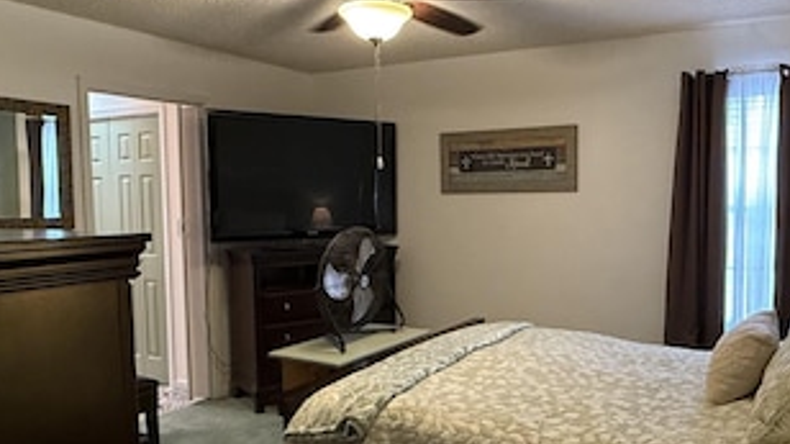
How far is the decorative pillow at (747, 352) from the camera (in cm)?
227.7
